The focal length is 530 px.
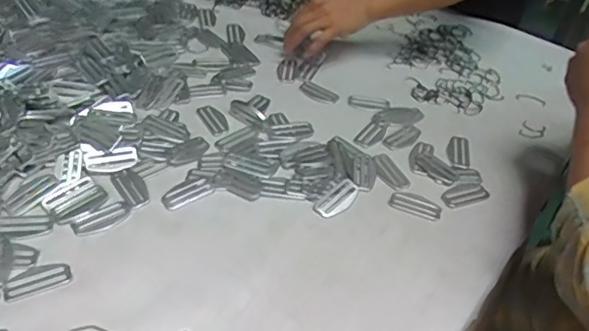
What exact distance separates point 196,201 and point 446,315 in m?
0.290

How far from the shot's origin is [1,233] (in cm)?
53.8

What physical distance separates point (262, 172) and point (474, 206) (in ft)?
0.836

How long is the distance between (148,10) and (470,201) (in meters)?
0.582

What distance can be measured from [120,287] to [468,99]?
0.543 metres

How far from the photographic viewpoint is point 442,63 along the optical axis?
2.738 ft

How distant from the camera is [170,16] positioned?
864 millimetres

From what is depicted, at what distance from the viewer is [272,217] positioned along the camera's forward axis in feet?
1.955

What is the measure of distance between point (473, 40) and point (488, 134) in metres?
0.257

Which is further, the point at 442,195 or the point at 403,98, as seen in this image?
the point at 403,98

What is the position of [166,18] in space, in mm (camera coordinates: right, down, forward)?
(-206, -237, 857)

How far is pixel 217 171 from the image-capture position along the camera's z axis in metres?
0.627

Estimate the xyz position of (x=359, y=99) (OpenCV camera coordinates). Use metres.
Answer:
(0.093, -0.094, 0.758)

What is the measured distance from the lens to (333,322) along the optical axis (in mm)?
520

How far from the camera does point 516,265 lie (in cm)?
66.6

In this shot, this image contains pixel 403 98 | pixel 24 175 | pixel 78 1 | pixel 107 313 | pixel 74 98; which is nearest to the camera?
pixel 107 313

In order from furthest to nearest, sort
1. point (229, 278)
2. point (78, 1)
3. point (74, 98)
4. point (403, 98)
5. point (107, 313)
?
point (78, 1) → point (403, 98) → point (74, 98) → point (229, 278) → point (107, 313)

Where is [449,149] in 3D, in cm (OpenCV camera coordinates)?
(20.1, -2.0, 69.0)

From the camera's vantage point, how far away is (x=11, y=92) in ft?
2.112

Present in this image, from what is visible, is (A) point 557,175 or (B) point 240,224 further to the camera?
(A) point 557,175

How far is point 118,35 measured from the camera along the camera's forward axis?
805mm

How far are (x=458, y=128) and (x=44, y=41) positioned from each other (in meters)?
0.616
